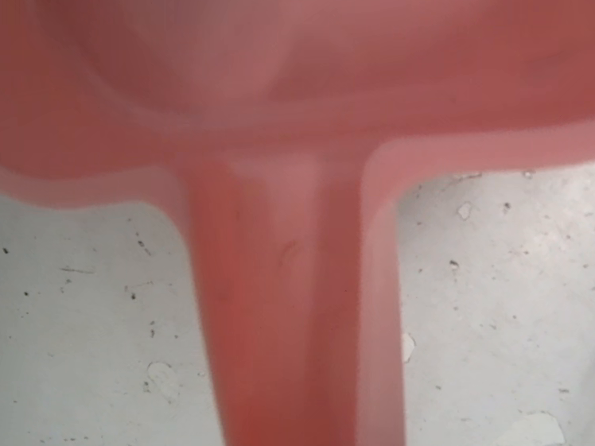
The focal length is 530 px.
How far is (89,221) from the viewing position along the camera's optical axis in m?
0.165

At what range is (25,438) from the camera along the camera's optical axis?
24.0cm

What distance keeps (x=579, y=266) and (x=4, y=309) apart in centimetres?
18.8

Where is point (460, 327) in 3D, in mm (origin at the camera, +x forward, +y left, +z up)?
(140, -44, -26)

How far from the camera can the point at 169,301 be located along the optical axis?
0.171m

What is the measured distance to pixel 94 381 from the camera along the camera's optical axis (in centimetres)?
20.4

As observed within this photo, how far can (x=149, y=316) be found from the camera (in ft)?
0.582

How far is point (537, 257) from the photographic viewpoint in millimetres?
124

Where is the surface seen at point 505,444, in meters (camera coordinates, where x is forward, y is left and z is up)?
(0.155, -0.063, -0.062)

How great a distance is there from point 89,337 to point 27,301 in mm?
24

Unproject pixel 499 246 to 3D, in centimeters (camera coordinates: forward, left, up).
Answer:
(12.6, -4.9, -0.6)

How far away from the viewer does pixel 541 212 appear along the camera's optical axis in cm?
11.9

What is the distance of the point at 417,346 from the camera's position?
14.8cm

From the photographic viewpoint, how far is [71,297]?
0.185 metres
